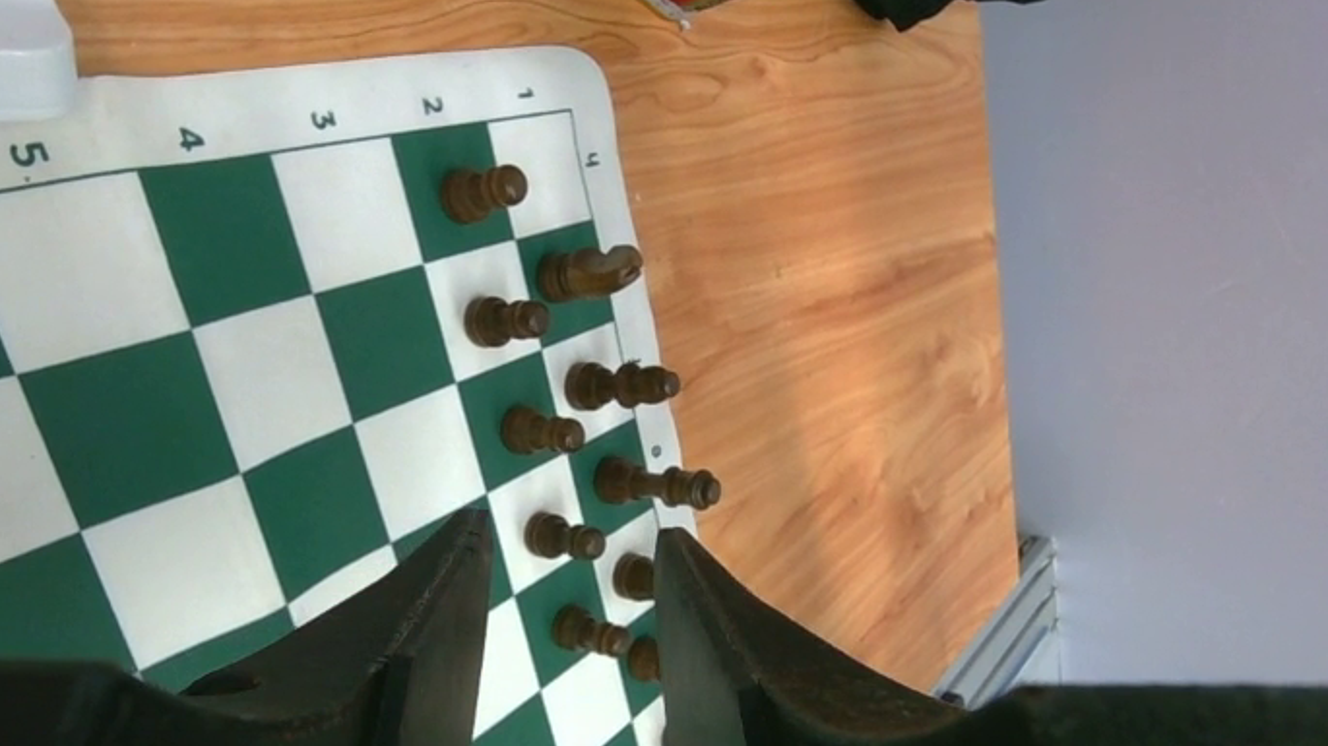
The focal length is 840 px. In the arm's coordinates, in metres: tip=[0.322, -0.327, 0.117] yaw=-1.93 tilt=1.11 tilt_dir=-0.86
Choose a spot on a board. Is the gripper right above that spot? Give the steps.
Board: at (121, 396)
Where the gripper would land: (301, 504)
Offset right in the picture ≈ -0.046 m
Offset up in the picture ≈ 0.026 m
Picture right, in the arm's axes = (cos(yaw), sin(yaw)) = (cos(-1.93), sin(-1.93)) = (-0.352, -0.936)
Picture up, in the arm's axes = (-sin(yaw), cos(yaw)) = (0.936, -0.352)
Move = offset right × picture right + offset up × picture up = -0.046 × (-0.352, -0.936) + 0.026 × (0.936, -0.352) = (0.041, 0.034) m
Target = tip + move = (0.322, -0.327) + (0.041, 0.034) = (0.363, -0.293) m
Distance to move = √(0.041² + 0.034²) = 0.053 m
Lined up (within 0.02 m)? 0.053 ≥ 0.02, so no
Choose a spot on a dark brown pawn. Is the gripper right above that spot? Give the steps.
Dark brown pawn: at (493, 190)
Where the gripper would land: (301, 504)
Offset right in the picture ≈ 0.041 m
Offset up in the picture ≈ 0.089 m
Picture right, in the arm's axes = (cos(yaw), sin(yaw)) = (cos(-1.93), sin(-1.93)) = (-0.352, -0.936)
Picture up, in the arm's axes = (-sin(yaw), cos(yaw)) = (0.936, -0.352)
Move = offset right × picture right + offset up × picture up = 0.041 × (-0.352, -0.936) + 0.089 × (0.936, -0.352) = (0.069, -0.070) m
Target = tip + move = (0.322, -0.327) + (0.069, -0.070) = (0.391, -0.397) m
Distance to move = √(0.069² + (-0.070)²) = 0.098 m
Lined up (within 0.02 m)? 0.098 ≥ 0.02, so no
